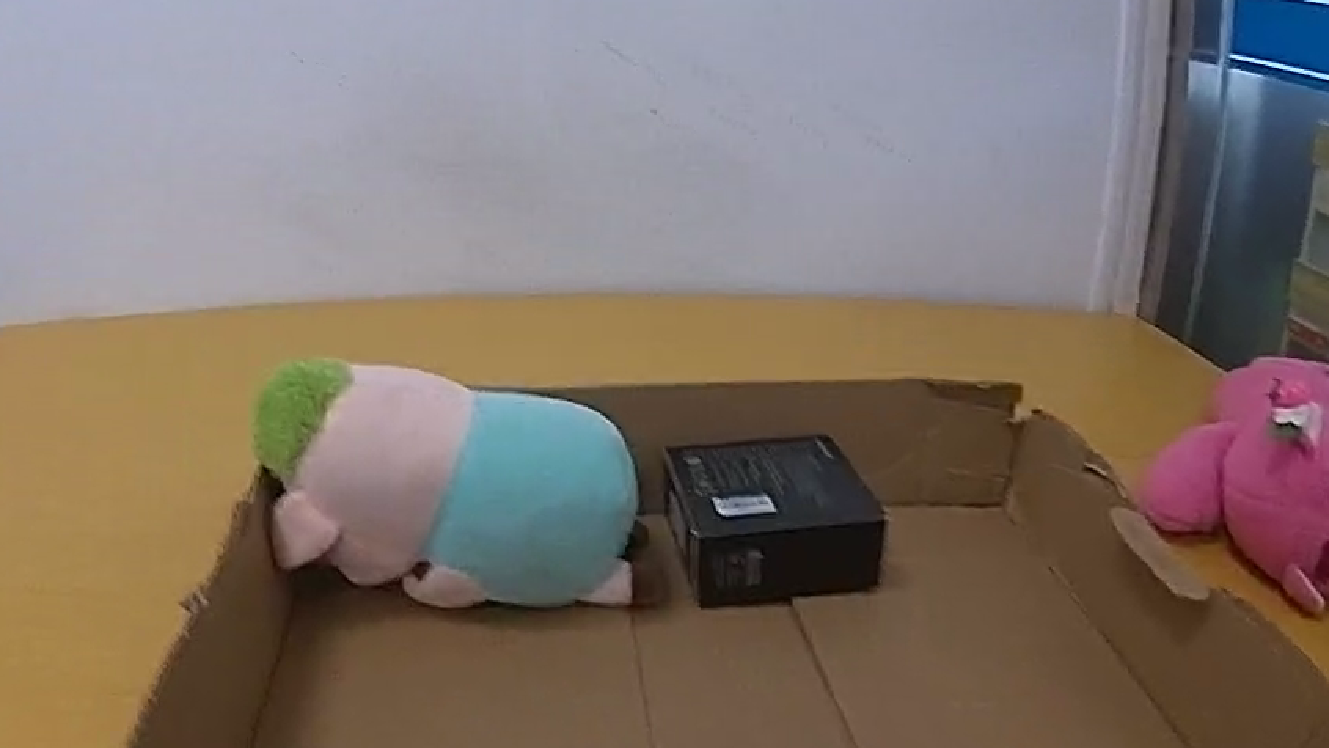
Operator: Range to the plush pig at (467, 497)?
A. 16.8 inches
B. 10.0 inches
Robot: A.
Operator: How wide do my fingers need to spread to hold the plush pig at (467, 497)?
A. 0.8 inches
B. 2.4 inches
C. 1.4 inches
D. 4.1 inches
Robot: D.
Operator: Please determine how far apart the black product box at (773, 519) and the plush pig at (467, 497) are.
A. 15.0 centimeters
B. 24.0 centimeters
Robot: A.
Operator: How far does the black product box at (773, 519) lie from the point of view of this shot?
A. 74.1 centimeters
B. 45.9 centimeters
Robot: B.
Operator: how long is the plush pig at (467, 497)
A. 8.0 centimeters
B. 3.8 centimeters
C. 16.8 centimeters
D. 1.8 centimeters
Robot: C.
